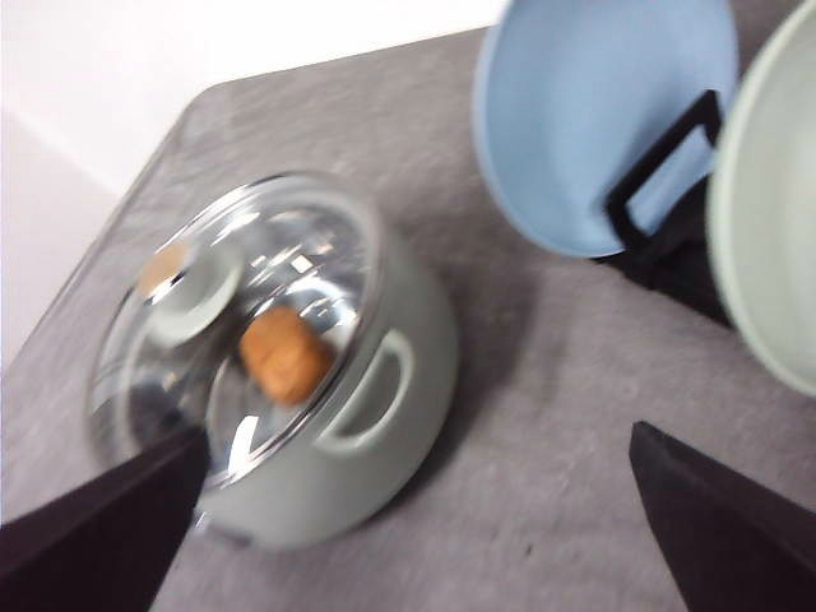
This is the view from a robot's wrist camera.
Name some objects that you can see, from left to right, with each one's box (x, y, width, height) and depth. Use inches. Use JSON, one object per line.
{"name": "glass pot lid", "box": [88, 173, 292, 313], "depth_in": 18.9}
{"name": "orange food piece", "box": [240, 306, 94, 101], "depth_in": 15.9}
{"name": "blue plate", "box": [473, 0, 265, 258], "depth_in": 15.0}
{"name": "black dish rack", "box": [595, 91, 136, 235], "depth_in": 15.4}
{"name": "light green plate", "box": [708, 0, 108, 397], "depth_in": 10.3}

